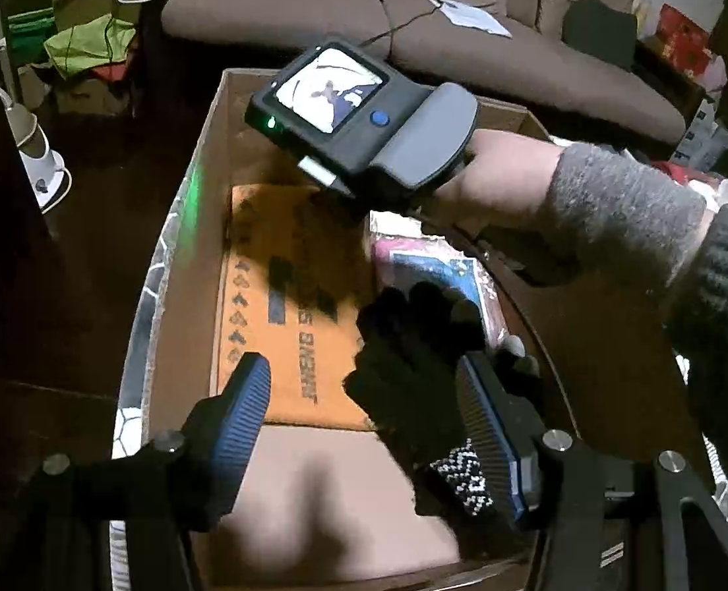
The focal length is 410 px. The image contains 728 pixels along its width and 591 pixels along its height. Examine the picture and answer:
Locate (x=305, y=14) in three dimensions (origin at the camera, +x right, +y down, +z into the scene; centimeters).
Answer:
(-14.7, -68.8, 82.5)

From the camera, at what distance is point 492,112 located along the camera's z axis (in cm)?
31.4

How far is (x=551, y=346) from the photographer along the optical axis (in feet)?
0.98

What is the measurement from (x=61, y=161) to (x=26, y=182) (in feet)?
1.07

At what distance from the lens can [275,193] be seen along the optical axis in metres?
0.36

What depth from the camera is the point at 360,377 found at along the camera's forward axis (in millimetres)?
290

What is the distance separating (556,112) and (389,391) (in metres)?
1.14

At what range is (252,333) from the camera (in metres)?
0.30

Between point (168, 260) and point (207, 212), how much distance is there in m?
0.09

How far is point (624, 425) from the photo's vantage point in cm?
21.4

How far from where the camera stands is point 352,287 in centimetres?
34.1

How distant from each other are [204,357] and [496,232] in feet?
0.61

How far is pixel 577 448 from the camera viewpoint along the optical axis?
0.08 meters

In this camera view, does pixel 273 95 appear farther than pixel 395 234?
No

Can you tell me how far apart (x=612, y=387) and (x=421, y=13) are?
1.09m

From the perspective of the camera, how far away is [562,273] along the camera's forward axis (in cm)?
20.7

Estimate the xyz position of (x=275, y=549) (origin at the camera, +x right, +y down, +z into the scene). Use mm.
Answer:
(-56, 164, 221)

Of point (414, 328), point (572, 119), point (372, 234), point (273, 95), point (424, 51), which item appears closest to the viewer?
point (273, 95)

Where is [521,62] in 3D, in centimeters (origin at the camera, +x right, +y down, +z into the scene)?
(44.1, -63.4, 93.2)

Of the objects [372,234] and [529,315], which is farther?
[372,234]

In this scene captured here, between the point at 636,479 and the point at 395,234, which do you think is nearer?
the point at 636,479

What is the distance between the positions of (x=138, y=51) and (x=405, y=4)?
81.7 cm

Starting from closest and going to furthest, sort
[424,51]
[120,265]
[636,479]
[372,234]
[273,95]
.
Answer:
[636,479] → [273,95] → [372,234] → [120,265] → [424,51]
